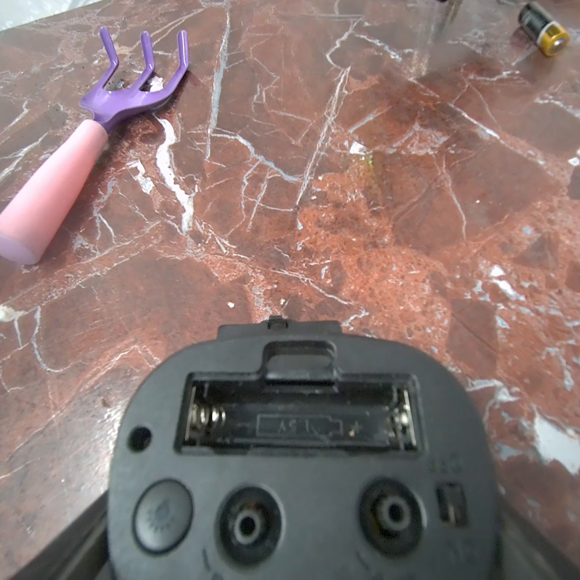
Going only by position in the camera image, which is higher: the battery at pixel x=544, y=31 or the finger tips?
The battery at pixel x=544, y=31.
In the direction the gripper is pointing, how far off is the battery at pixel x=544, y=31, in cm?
22.4 centimetres.
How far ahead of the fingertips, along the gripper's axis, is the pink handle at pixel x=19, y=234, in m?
0.104 metres.
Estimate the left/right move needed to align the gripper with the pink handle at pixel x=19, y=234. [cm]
14.9 centimetres to the left.
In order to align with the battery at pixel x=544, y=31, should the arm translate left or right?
Right.
